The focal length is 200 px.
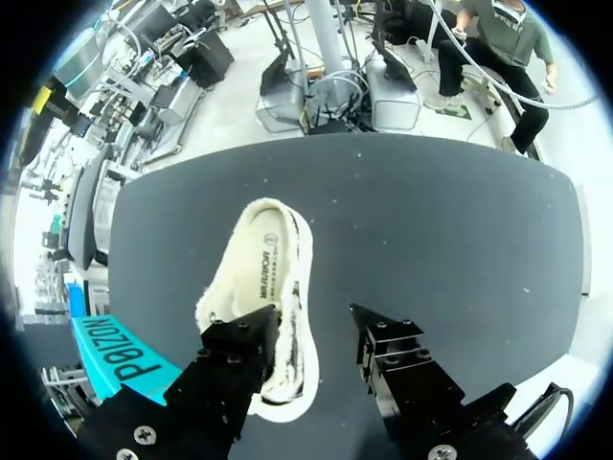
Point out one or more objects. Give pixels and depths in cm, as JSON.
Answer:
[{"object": "shoe", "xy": [261, 298], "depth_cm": 19.6}]

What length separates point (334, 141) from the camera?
0.793 feet

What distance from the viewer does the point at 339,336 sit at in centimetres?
20.8

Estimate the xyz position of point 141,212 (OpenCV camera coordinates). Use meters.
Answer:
(-0.381, -0.052, 0.329)

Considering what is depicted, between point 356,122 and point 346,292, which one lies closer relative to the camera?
point 346,292

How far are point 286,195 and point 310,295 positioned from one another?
12.2cm

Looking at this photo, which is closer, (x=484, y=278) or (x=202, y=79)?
(x=484, y=278)

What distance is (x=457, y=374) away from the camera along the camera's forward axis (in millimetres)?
162

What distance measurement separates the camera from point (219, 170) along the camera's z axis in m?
0.279

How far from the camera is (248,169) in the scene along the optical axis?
0.265 metres

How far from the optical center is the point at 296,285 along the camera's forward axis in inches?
5.74

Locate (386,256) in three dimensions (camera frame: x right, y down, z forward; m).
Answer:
(0.080, 0.022, 0.209)

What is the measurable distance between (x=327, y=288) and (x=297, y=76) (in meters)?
1.055

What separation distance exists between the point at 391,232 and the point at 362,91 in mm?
917

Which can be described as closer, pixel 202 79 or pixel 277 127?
pixel 277 127

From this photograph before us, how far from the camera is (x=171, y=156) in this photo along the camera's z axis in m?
1.370

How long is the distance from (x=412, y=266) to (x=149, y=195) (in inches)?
19.35

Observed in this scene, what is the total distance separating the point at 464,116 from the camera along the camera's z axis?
2.984 feet
